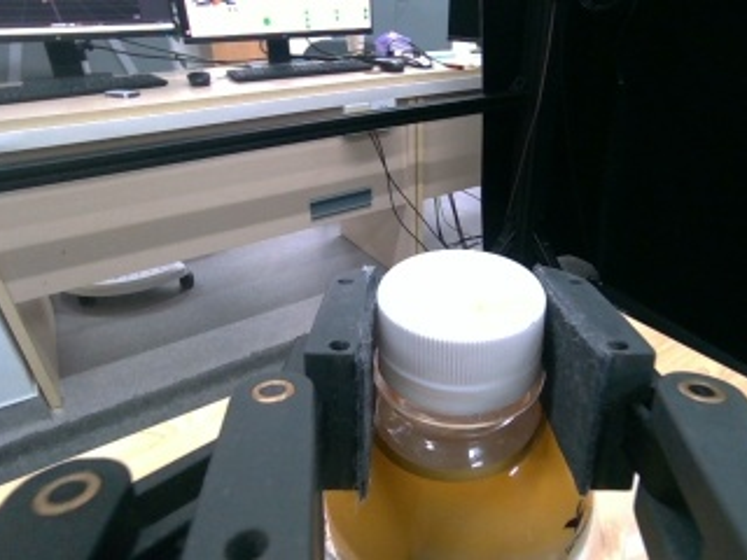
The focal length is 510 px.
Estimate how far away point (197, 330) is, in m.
1.67
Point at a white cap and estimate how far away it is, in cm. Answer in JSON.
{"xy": [461, 297], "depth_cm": 9.0}
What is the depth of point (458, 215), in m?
1.97
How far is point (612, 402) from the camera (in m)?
0.07
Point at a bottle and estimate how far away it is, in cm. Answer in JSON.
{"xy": [475, 498], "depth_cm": 8.7}
